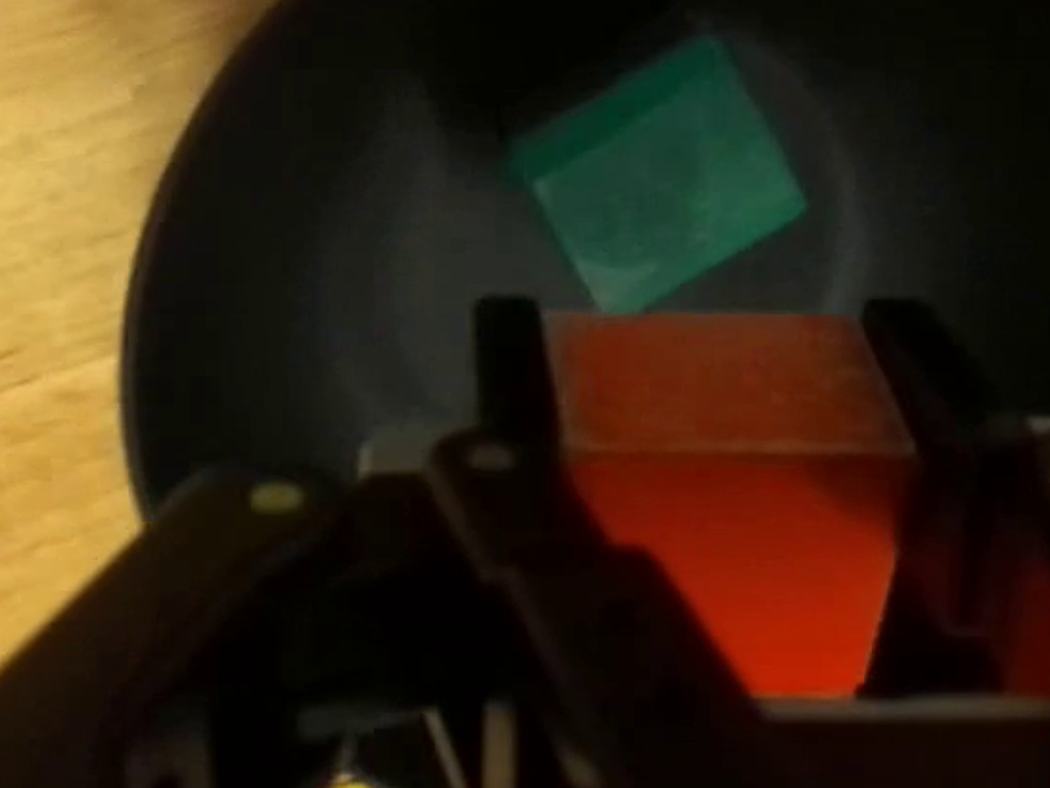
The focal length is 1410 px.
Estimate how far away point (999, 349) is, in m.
0.258
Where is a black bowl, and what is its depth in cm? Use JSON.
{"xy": [947, 25], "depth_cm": 23.4}
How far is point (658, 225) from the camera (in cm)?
23.4
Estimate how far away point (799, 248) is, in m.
0.271
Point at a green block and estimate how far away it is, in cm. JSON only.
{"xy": [658, 179], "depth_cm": 22.9}
